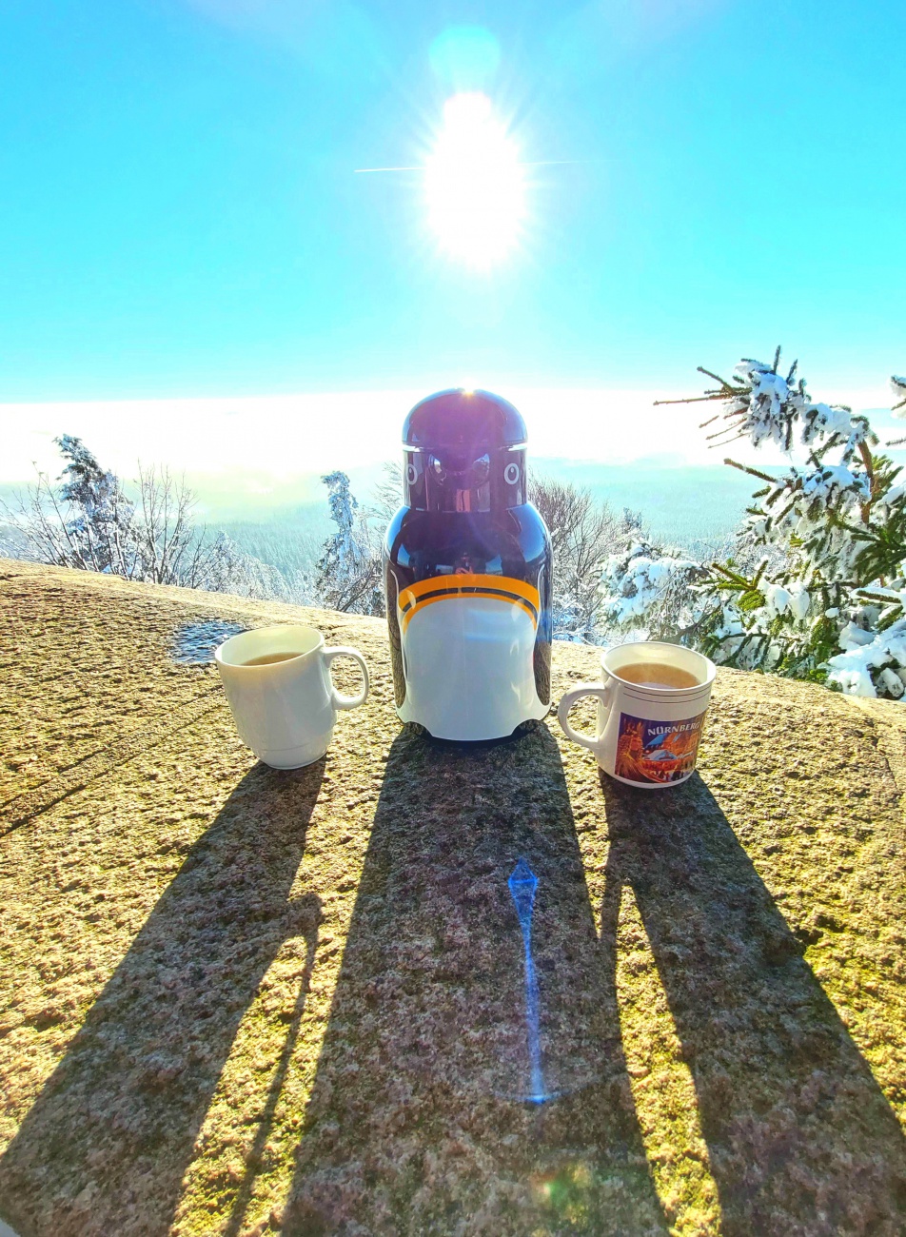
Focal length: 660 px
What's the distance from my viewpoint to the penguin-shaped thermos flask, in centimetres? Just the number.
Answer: 47.9
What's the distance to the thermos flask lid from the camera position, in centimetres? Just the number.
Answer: 47.4
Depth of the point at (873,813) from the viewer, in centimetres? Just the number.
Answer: 45.7
